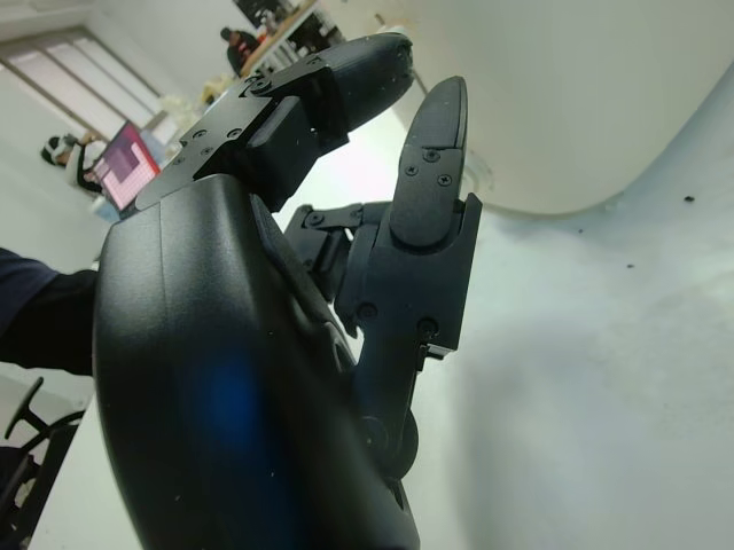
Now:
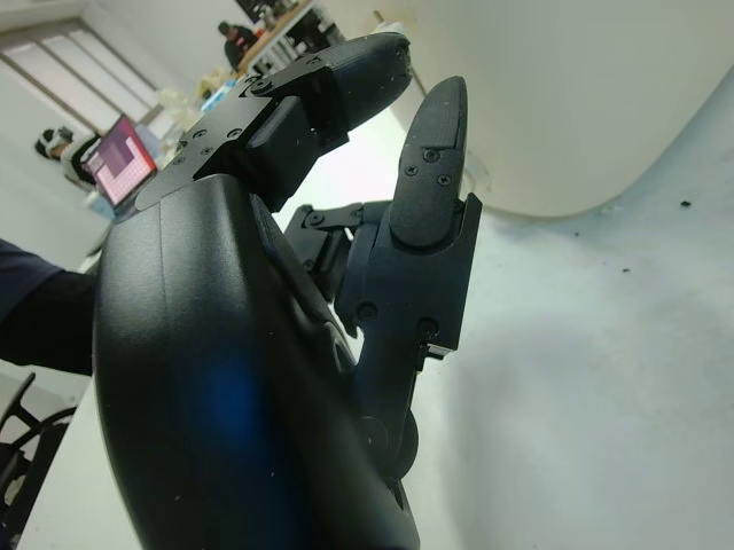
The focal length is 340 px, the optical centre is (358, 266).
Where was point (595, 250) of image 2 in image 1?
[598, 247]
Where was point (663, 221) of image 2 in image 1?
[665, 217]
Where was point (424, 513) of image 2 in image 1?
[431, 511]
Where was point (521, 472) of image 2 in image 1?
[526, 469]
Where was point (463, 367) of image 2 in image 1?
[469, 365]
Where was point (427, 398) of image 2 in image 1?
[432, 396]
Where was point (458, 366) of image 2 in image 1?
[462, 364]
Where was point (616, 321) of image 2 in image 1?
[619, 317]
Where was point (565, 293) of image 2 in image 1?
[569, 291]
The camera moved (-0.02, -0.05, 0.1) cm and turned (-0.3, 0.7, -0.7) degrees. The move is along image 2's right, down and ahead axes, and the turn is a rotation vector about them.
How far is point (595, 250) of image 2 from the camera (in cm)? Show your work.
Same point in image 1: (598, 247)
Lens distortion: small
Without the rotation = (598, 247) rotated by (0.3, -0.7, 0.7) degrees = (592, 248)
Disparity in x = 592 − 595 = -3 px, too small to triangulate
Depth ≈ 9.1 cm
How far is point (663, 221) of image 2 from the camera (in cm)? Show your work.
Same point in image 1: (665, 217)
Lens distortion: small
Without the rotation = (665, 217) rotated by (0.3, -0.7, 0.7) degrees = (658, 219)
Disparity in x = 658 − 663 = -5 px, too small to triangulate
Depth ≈ 8.5 cm
